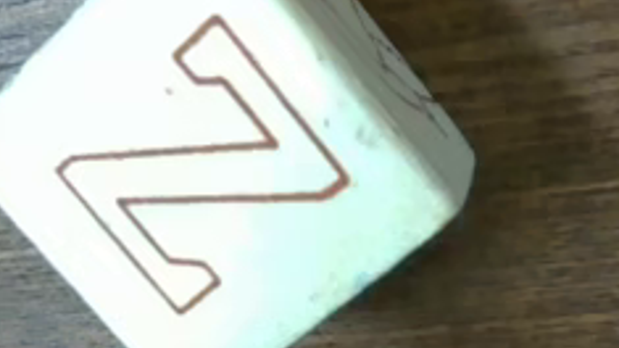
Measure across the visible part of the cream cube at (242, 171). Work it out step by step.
Physical size ≈ 2.9 cm
Endpoints: (87, 0), (352, 293)
Size in pixels = √((352 − 87)² + (293 − 0)²) = 395 px
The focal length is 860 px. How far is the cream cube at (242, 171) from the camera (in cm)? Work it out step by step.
Depth = focal length × physical size / size in pixels = 860 × 2.9 / 395 = 6.3 cm
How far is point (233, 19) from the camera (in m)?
0.063
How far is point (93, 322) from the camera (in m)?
0.104
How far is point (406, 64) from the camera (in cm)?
9.0
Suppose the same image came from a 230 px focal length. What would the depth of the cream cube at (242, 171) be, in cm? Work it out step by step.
Depth = focal length × physical size / size in pixels = 230 × 2.9 / 395 = 1.7 cm
